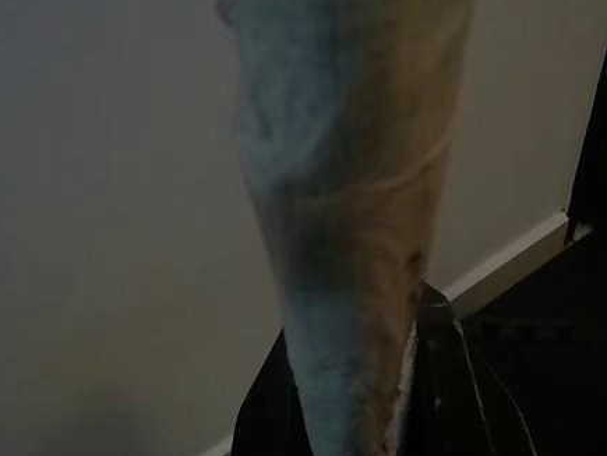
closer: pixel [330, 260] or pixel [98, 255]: Pixel [330, 260]
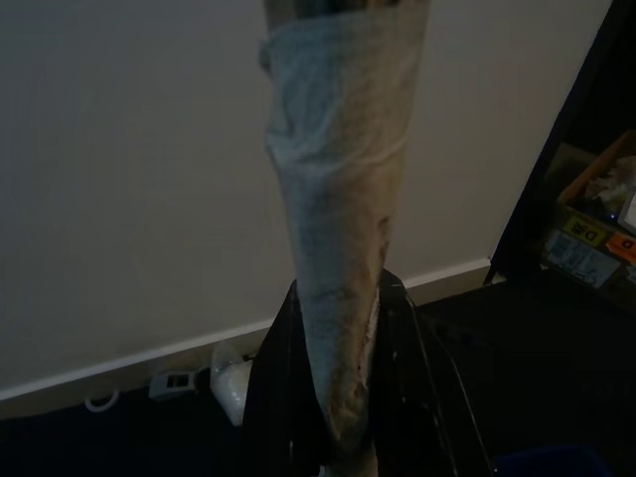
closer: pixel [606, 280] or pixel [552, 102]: Pixel [552, 102]
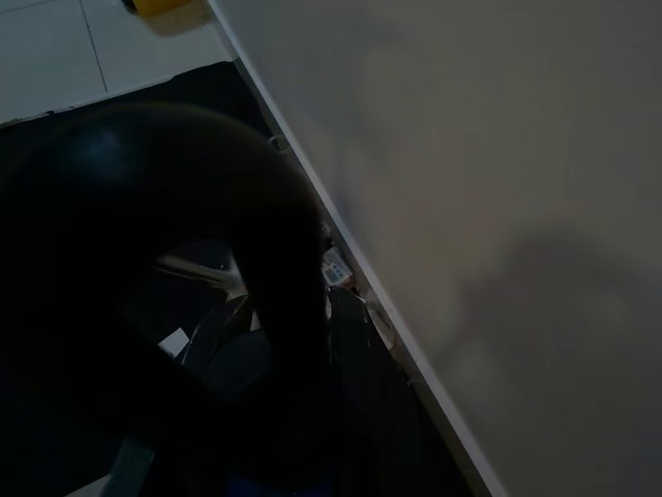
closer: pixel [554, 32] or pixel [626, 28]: Pixel [626, 28]
